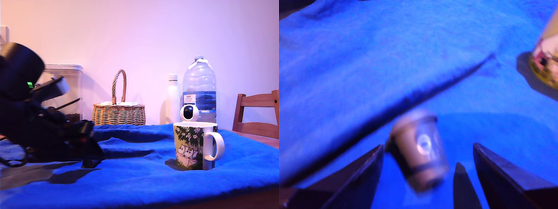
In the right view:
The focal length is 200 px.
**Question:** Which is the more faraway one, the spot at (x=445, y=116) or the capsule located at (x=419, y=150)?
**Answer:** The spot at (x=445, y=116)

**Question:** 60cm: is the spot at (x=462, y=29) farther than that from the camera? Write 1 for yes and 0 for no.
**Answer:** 0

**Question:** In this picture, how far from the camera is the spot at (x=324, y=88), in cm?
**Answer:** Approximately 16.5cm

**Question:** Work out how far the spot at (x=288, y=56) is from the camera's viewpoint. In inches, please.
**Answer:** Approximately 7.2in

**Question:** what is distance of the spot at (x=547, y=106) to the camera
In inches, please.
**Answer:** Approximately 7.4in

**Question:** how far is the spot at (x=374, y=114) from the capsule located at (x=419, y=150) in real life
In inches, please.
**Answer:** Approximately 1.6in

